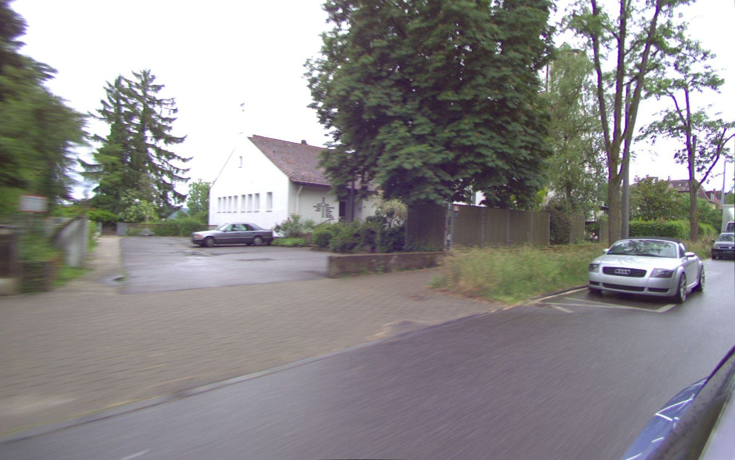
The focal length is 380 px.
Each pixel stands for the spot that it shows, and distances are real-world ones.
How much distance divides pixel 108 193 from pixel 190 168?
10024mm

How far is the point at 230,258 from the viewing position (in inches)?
582

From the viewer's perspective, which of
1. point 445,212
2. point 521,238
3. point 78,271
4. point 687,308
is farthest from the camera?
point 521,238

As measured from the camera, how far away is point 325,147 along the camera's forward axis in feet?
50.0

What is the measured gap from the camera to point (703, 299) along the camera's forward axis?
26.5ft

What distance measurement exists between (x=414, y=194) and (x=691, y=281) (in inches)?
285

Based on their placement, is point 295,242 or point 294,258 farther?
point 295,242

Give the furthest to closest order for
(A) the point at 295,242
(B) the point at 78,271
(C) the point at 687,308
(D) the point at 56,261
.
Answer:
(A) the point at 295,242
(B) the point at 78,271
(D) the point at 56,261
(C) the point at 687,308

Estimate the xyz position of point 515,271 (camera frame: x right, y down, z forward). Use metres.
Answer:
(3.53, 1.02, 8.78)

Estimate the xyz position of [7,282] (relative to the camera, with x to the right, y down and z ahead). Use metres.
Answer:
(-6.01, 0.93, 6.43)

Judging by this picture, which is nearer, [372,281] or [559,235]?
[372,281]

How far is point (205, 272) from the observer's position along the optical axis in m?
10.3

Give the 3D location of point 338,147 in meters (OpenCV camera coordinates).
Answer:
(-1.00, -3.08, 15.64)

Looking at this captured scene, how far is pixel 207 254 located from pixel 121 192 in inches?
1306

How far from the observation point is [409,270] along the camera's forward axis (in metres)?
11.3

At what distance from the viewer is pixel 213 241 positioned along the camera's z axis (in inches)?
843

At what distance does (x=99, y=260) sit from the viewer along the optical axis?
12.4 meters

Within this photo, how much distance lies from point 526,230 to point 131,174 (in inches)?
1732

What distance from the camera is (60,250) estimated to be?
9289 mm

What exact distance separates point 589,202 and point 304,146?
2195 cm

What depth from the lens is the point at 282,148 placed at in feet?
97.8

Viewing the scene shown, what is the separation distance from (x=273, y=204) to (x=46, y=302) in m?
20.1

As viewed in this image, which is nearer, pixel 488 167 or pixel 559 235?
pixel 488 167
